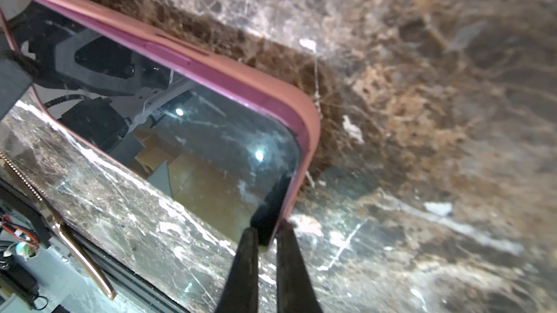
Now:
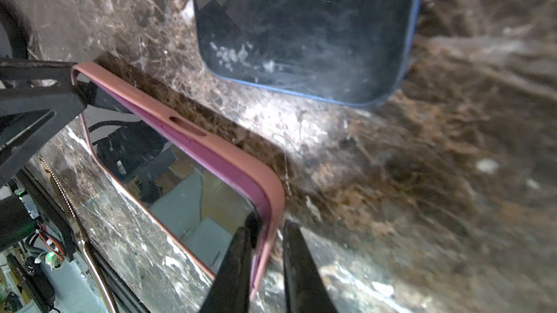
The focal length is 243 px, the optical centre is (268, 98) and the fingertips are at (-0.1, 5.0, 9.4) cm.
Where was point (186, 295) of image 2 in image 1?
[189, 257]
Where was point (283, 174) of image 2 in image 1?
[313, 93]
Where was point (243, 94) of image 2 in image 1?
out of view
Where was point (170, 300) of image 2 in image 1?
[170, 266]
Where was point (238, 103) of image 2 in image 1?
[245, 3]
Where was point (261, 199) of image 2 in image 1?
[300, 126]
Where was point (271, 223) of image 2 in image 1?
[308, 154]
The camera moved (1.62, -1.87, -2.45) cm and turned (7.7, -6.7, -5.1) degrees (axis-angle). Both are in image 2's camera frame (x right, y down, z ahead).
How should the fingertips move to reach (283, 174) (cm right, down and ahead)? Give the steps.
Match in image 1: (313, 93)
Lens distortion: small
Without the rotation = (313, 93) rotated by (-7.7, 6.7, 5.1) degrees = (342, 132)
Shift in x = 342 - 283 = 59 px
Pixels from centre = 342 - 268 = 74 px
Depth = (focal length · move right - pixels from centre · move ahead) / shift = (243 · 1.62 - 74 · (-2.45)) / 59 = (393.66 - (-181.3)) / 59 = 574.96 / 59 = 9.7 cm
Right of the camera = (x - centre x) · depth / focal length = (283 - 268) · 9.7 / 243 = 0.6 cm
Down from the camera = (y - centre y) · depth / focal length = (174 - 98) · 9.7 / 243 = 3.0 cm
From the fingertips = (right, down, depth) - fingertips = (0.6, 3.0, 9.7) - (-0.1, 5.0, 9.4) = (0.7, -2.0, 0.3) cm
Between the fingers? no
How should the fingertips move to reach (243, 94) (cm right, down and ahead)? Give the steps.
Match in image 1: out of view, so can't triangulate
Depth by eye ≈ 9.7 cm
Right of the camera = (x - centre x) · depth / focal length = (243 - 268) · 9.7 / 243 = -1.0 cm
Down from the camera = (y - centre y) · depth / focal length = (94 - 98) · 9.7 / 243 = -0.2 cm
From the fingertips = (right, down, depth) - fingertips = (-1.0, -0.2, 9.7) - (-0.1, 5.0, 9.4) = (-0.9, -5.2, 0.3) cm
Between the fingers? no
